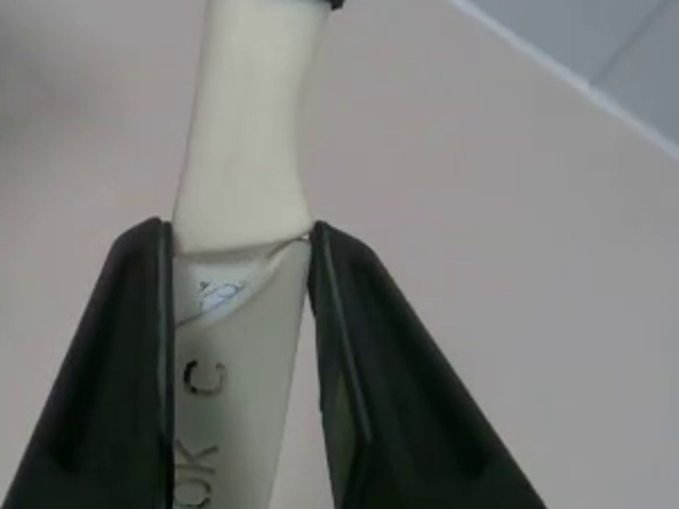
What's the spatial distance between point 666,185 and point 484,337, in cm?
The distance is about 18.1 cm.

Depth estimate for point 677,101, please. Measure in cm.
The depth is 49.3 cm.

I'm trying to figure out if point 675,85 or point 548,439 is closer to the camera. Which?
Looks like point 548,439.

How far is it from point 677,101 over to point 548,439, in cm?
Roughly 22.1 cm in a straight line.

Estimate depth: point 178,289. Measure in cm.
Around 11.6 cm.

Depth of point 507,189 from the viewer, in cm?
Point 507,189 sits about 51.5 cm away.

